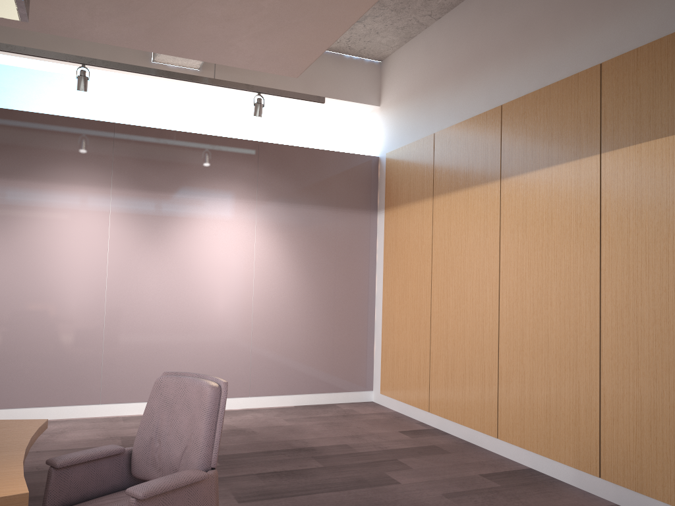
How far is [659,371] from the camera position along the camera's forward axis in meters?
3.64

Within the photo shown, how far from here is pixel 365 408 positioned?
266 inches

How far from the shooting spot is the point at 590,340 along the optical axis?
4.15 m

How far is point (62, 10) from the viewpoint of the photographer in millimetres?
3727

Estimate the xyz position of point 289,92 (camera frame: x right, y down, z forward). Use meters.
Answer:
(-0.46, -1.52, 5.53)

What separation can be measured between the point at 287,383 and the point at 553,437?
126 inches

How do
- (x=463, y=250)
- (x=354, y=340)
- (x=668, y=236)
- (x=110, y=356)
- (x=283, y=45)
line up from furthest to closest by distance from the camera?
(x=354, y=340)
(x=110, y=356)
(x=463, y=250)
(x=283, y=45)
(x=668, y=236)

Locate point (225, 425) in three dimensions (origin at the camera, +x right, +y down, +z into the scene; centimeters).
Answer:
(-110, 169, 574)

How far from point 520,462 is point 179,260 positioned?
3.91 m

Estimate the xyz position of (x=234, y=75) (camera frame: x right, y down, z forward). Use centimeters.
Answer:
(-118, -202, 666)

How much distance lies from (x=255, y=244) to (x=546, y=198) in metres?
3.32

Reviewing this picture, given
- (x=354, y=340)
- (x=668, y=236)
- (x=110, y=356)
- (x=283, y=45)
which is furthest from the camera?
(x=354, y=340)

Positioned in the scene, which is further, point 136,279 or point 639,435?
point 136,279

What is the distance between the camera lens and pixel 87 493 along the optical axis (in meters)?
2.58

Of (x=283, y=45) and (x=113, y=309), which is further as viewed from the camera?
(x=113, y=309)

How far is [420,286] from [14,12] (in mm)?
4735

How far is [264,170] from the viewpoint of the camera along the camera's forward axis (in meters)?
6.74

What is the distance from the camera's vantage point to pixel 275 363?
670cm

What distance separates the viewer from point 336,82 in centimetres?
716

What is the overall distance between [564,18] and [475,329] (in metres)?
2.70

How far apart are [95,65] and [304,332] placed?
11.7 feet

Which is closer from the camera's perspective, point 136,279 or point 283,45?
point 283,45

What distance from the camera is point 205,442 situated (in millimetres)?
2501
